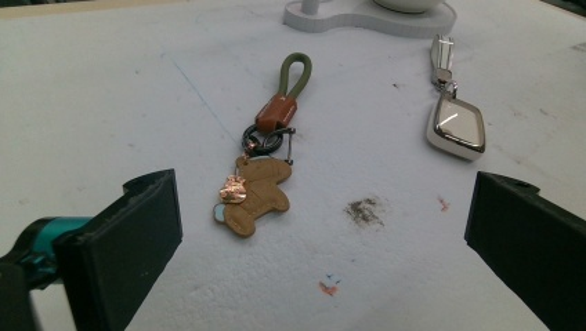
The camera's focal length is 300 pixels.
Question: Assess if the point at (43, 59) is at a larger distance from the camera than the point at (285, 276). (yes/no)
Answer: yes

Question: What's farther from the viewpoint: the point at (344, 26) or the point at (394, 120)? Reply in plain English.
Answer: Of the two, the point at (344, 26) and the point at (394, 120), the farther is the point at (344, 26).

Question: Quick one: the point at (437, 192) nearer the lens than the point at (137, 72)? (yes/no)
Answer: yes

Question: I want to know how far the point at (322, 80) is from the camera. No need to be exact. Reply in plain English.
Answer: The depth of the point at (322, 80) is 0.28 m.

